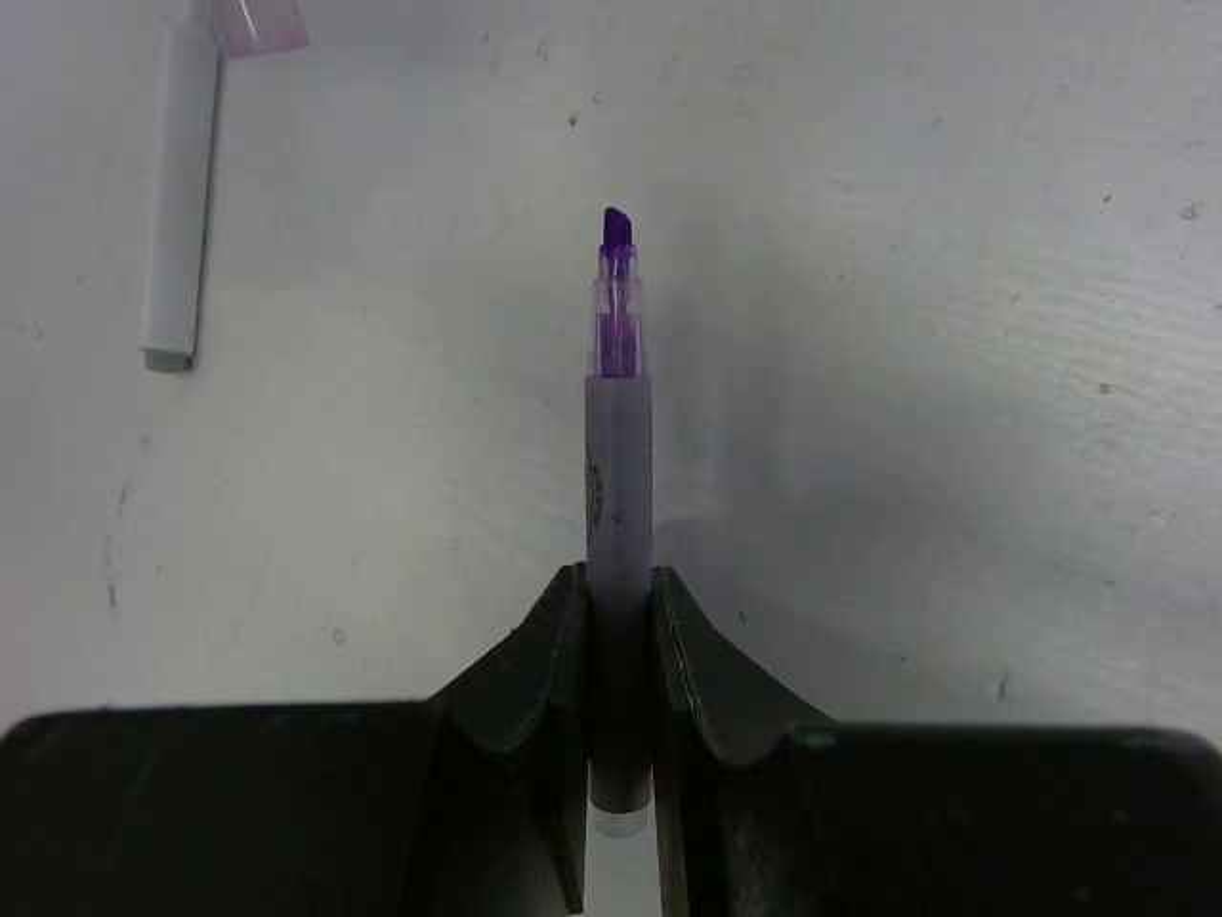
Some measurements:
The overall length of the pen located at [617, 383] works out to 10.7 cm.
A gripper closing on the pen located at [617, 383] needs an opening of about 1.1 cm.
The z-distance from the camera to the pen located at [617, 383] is 12.0 cm.
